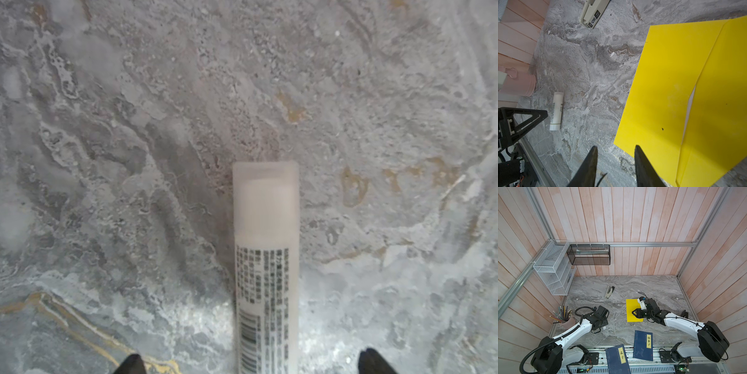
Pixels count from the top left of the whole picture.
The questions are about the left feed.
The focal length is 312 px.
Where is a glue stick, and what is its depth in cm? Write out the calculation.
Pixel: (265, 278)
Edge pixels: (235, 297), (298, 296)
Apparent size = √((298 − 235)² + (297 − 296)²) = 63 px
True size ≈ 2.4 cm
Depth = focal length × true size / apparent size = 312 × 2.4 / 63 = 11.9 cm
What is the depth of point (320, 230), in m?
0.139
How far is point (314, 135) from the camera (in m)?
0.133
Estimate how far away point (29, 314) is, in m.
0.125
